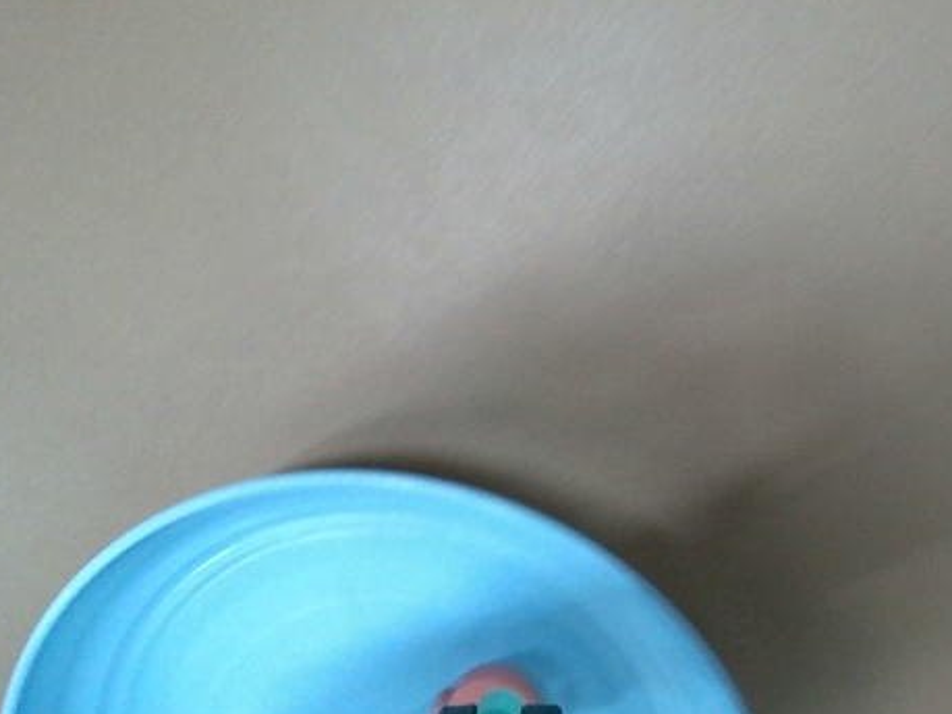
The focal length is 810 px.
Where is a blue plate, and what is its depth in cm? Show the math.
Position in the image: (254, 656)
Endpoints: (2, 712), (697, 637)
Span in the image = √((697 − 2)² + (712 − 637)²) = 699 px
Physical span ≈ 17.2 cm
Distance = focal length × physical span ÷ span in the image = 810 × 17.2 ÷ 699 = 19.9 cm
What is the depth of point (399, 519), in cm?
19.4
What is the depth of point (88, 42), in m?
0.184
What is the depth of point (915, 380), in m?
0.190
